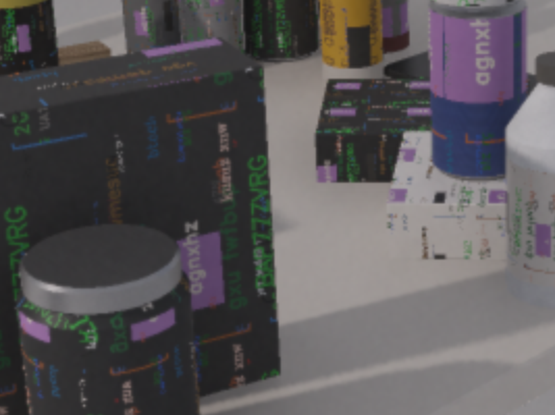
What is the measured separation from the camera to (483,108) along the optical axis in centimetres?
116.7

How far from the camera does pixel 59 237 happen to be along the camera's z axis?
0.929 metres

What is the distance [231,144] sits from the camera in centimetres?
98.0

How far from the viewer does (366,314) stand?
111.3 centimetres

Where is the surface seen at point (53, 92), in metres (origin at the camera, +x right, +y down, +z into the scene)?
(-0.117, -0.061, 0.947)

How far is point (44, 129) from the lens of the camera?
0.932 metres

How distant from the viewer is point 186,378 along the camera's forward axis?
0.914 m

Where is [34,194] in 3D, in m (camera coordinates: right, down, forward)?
(-0.126, -0.007, 0.942)

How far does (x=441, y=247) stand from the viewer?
1.176 m

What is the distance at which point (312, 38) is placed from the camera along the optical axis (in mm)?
1569
